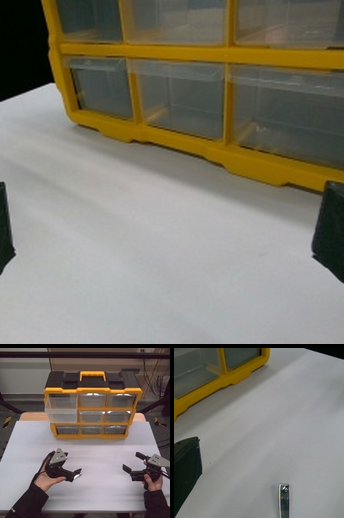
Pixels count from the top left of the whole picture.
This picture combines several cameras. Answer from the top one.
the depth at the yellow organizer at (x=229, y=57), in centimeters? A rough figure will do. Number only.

27

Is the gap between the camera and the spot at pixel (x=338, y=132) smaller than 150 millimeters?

no

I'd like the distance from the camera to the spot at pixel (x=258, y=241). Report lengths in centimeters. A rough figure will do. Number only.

24

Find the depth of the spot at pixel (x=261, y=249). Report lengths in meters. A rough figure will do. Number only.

0.23

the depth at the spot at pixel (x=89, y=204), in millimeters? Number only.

288

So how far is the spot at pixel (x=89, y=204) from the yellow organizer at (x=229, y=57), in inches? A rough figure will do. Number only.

7

